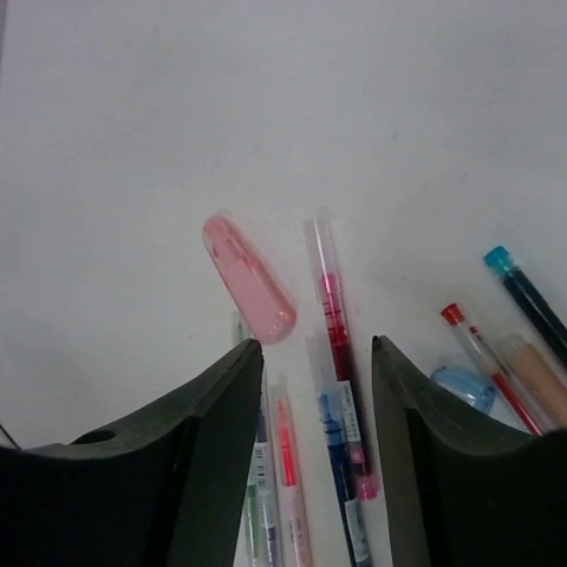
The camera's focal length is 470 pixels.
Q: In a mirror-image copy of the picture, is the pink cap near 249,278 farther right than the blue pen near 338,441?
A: yes
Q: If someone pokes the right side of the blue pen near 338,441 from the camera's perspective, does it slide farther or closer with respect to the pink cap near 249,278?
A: closer
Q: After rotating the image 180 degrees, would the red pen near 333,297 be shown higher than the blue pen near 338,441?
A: no
